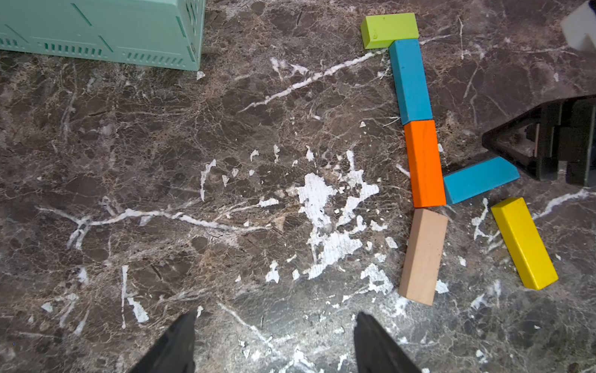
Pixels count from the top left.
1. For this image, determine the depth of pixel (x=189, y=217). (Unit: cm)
25.0 centimeters
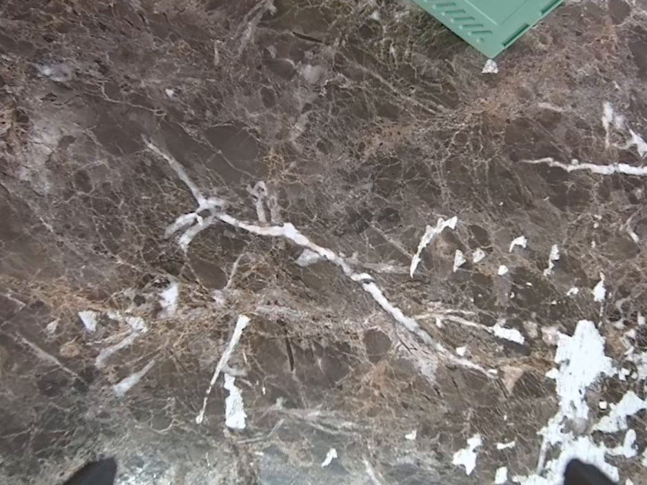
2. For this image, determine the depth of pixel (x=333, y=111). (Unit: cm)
26.1 centimeters
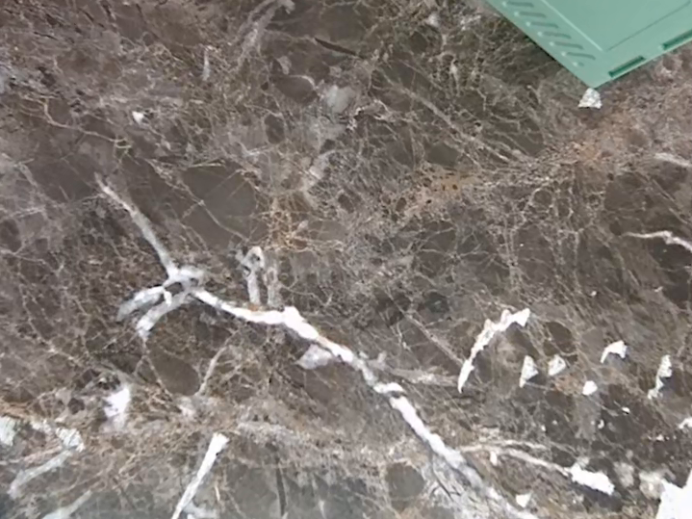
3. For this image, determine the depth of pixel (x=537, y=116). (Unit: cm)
27.1 centimeters
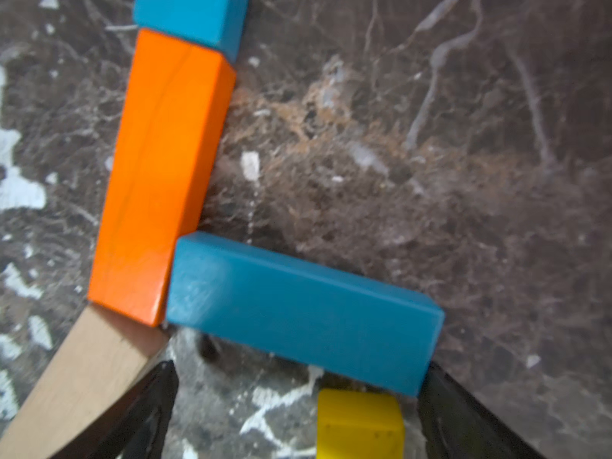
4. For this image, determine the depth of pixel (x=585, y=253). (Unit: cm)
9.1 centimeters
